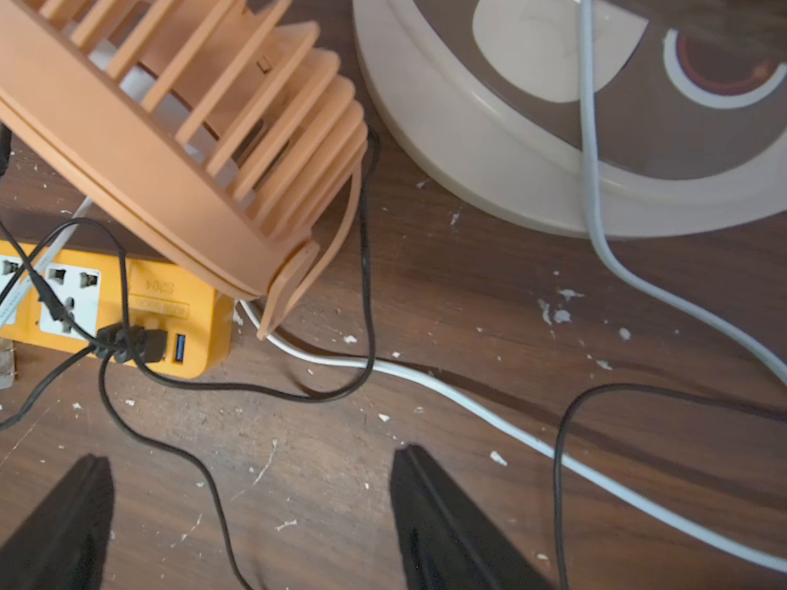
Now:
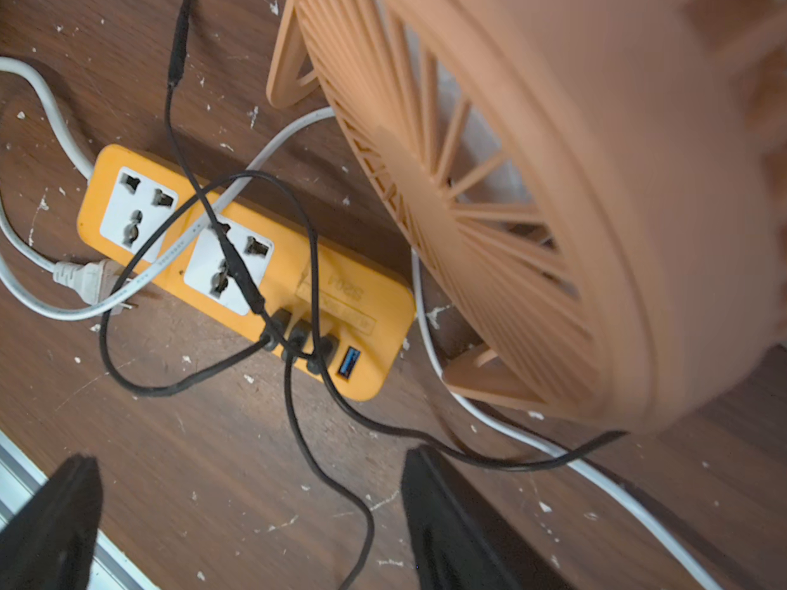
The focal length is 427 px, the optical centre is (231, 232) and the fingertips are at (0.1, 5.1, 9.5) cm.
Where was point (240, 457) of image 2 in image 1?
[141, 478]
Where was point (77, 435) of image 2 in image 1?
[1, 520]
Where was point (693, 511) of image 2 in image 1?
[487, 372]
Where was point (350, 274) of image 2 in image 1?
[159, 274]
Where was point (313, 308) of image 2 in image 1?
[124, 310]
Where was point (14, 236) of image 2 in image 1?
out of view
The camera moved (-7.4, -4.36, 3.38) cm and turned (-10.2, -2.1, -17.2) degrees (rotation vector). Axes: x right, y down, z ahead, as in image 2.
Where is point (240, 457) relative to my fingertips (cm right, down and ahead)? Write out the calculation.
Match in image 1: (141, 478)
Lens distortion: small
With the camera's turn undone = (141, 478) rotated by (10.2, 2.1, 17.2) degrees = (111, 353)
Shift in x = 111 - 240 = -129 px
Pixels from centre = 111 - 231 = -120 px
Depth = (focal length * move right - pixels from centre * move ahead) / shift = (427 * (-7.4) - (-120) * 3.38) / (-129) = (-3159.8 - (-405.6)) / (-129) = -2754.2 / (-129) = 21.4 cm
Right of the camera: about 0.4 cm
Down from the camera: about 10.5 cm
From the fingertips = (right, down, depth) - fingertips = (0.4, 10.5, 21.4) - (0.1, 5.1, 9.5) = (0.3, 5.4, 11.9) cm
Between the fingers? no
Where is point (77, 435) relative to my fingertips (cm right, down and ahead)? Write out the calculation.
Match in image 1: (1, 520)
Lens distortion: small
With the camera's turn undone = (1, 520) rotated by (10.2, 2.1, 17.2) degrees = (-18, 349)
Shift in x = -18 - 77 = -95 px
Pixels from centre = -18 - 231 = -249 px
Depth = (focal length * move right - pixels from centre * move ahead) / shift = (427 * (-7.4) - (-249) * 3.38) / (-95) = (-3159.8 - (-841.62)) / (-95) = -2318.18 / (-95) = 24.4 cm
Right of the camera: about -8.9 cm
Down from the camera: about 10.9 cm
From the fingertips = (right, down, depth) - fingertips = (-8.9, 10.9, 24.4) - (0.1, 5.1, 9.5) = (-9.0, 5.8, 14.9) cm
Between the fingers? no
